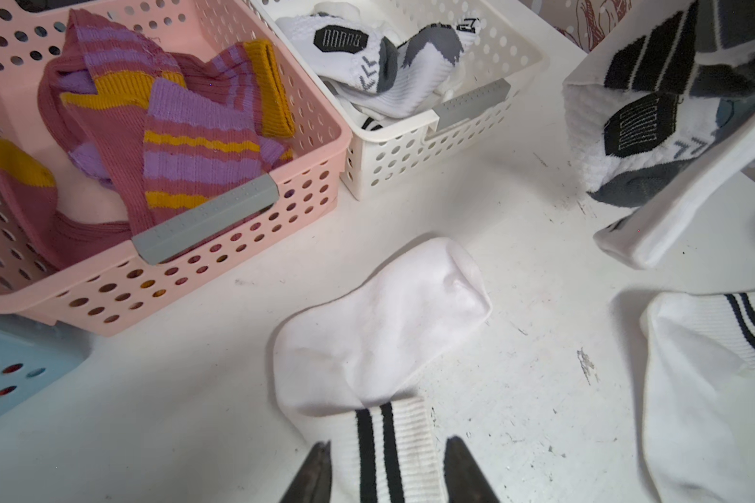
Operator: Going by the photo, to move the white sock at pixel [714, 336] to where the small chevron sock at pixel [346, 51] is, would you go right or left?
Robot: left
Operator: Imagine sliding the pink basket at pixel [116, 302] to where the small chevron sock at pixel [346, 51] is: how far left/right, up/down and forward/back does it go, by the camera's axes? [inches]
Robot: 5.1 in right; 8.2 in up; 3.9 in forward
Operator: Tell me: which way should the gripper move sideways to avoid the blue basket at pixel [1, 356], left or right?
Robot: right
